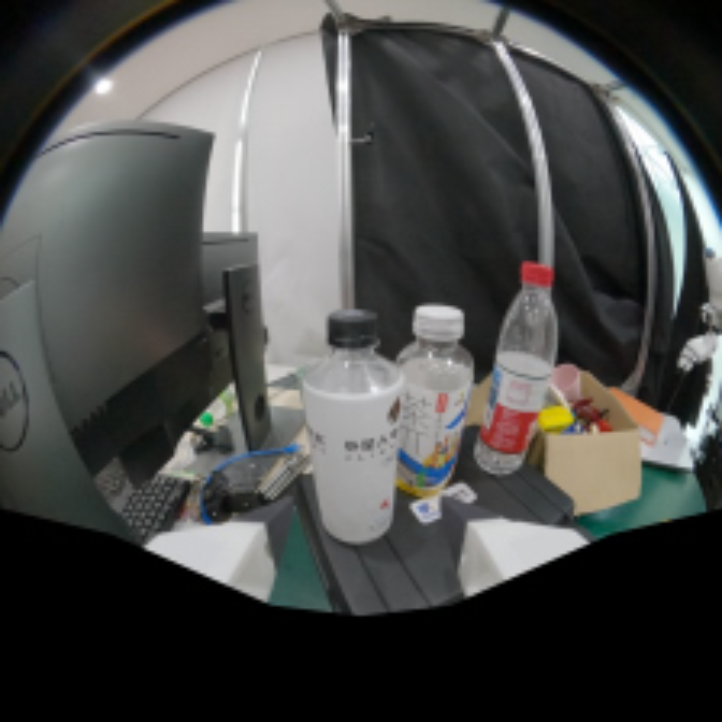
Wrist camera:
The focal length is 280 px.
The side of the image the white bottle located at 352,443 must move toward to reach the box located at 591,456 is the right.
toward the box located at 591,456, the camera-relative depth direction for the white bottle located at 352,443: farther
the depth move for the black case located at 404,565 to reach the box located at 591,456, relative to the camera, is farther
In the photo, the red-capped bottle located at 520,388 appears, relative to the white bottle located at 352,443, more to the right.
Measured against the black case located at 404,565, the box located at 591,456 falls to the right in the image.
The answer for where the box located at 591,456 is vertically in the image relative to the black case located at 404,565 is up.
